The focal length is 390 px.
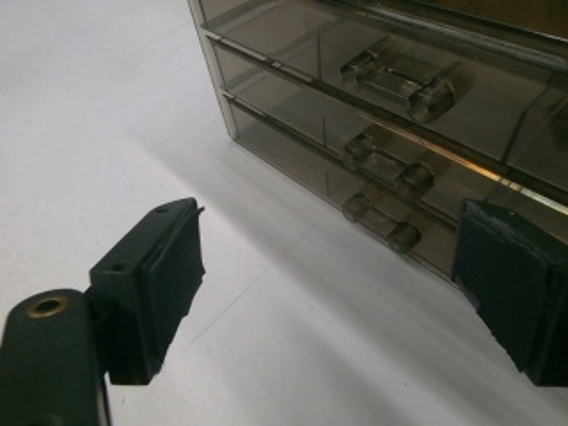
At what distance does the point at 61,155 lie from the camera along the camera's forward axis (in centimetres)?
25.9

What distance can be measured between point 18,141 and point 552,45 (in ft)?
1.023

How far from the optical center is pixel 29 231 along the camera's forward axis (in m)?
0.220

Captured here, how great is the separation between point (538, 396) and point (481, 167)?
3.44 inches

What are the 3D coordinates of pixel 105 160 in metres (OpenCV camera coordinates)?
(-0.114, -0.034, 0.250)

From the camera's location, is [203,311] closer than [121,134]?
Yes

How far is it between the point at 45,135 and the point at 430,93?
26.9 cm

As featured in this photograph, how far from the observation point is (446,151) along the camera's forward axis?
0.404 feet

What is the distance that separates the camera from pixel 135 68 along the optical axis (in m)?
0.317

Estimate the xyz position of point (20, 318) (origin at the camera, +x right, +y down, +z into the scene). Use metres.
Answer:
(-0.042, 0.017, 0.063)

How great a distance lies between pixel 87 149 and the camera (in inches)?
10.19

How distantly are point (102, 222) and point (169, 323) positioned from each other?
0.520 ft

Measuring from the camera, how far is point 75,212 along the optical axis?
0.225 m

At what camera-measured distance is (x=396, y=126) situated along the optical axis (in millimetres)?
133

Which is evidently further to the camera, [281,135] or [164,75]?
[164,75]

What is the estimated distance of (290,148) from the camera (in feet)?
0.641

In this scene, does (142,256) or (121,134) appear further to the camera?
(121,134)
